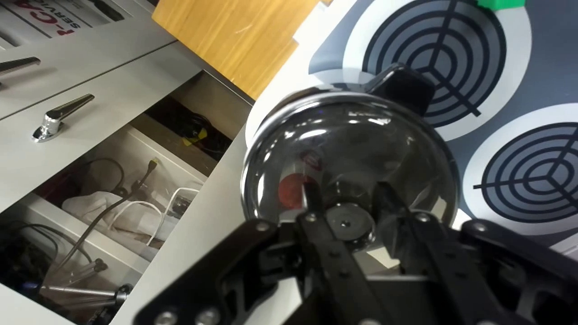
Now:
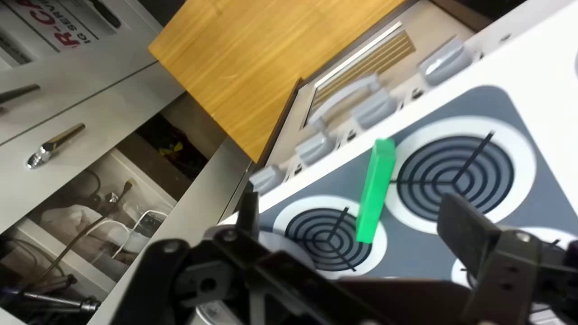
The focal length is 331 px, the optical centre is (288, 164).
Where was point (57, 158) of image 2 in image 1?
[67, 131]
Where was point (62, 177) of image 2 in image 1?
[75, 148]
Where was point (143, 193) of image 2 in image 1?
[171, 175]
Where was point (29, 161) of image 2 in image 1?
[34, 135]
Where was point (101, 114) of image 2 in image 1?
[112, 89]
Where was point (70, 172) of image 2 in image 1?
[83, 143]
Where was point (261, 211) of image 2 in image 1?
[323, 39]
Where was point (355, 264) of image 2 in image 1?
[478, 102]
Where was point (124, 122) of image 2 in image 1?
[139, 98]
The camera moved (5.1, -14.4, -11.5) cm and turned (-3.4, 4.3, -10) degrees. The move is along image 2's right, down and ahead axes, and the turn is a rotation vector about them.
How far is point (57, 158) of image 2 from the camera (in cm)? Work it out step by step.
Same point in image 1: (67, 131)
Lens distortion: small
Without the rotation = (67, 131) rotated by (3.4, -4.3, 10) degrees = (38, 66)
Parallax in y = 66 − 158 = -92 px
Pixels from centre = 66 − 164 = -98 px
Depth = (focal length × move down − pixels from centre × move ahead) / parallax = (331 × (-14.4) − (-98) × (-11.5)) / (-92) = (-4766.4 − 1127) / (-92) = -5893.4 / (-92) = 64.1 cm
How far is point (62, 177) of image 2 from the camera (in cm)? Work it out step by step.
Same point in image 1: (75, 148)
Lens distortion: small
Without the rotation = (75, 148) rotated by (3.4, -4.3, 10) degrees = (44, 86)
Parallax in y = 86 − 177 = -91 px
Pixels from centre = 86 − 164 = -78 px
Depth = (focal length × move down − pixels from centre × move ahead) / parallax = (331 × (-14.4) − (-78) × (-11.5)) / (-91) = (-4766.4 − 897) / (-91) = -5663.4 / (-91) = 62.2 cm
